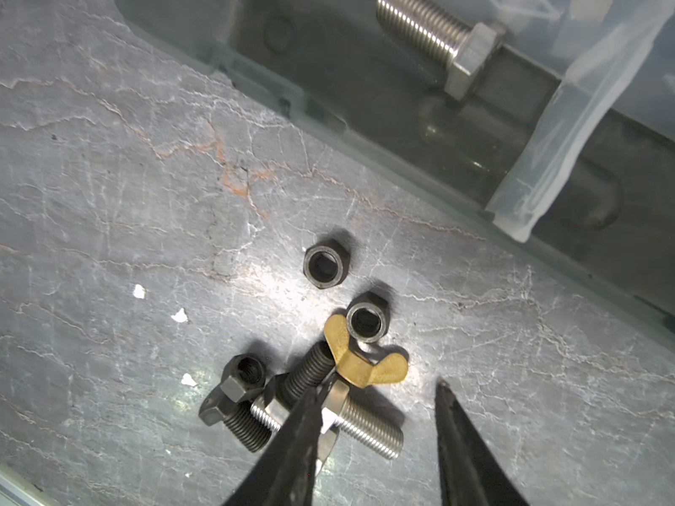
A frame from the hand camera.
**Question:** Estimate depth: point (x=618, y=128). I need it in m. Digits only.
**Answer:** 0.104

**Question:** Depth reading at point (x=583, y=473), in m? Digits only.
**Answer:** 0.139

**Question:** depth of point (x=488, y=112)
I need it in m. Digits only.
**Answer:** 0.116

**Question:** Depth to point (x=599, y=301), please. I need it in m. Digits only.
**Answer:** 0.120

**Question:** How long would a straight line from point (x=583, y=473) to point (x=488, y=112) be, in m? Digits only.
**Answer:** 0.180

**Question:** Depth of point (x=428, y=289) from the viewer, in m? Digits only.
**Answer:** 0.142

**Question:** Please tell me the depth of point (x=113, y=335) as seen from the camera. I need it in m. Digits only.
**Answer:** 0.205

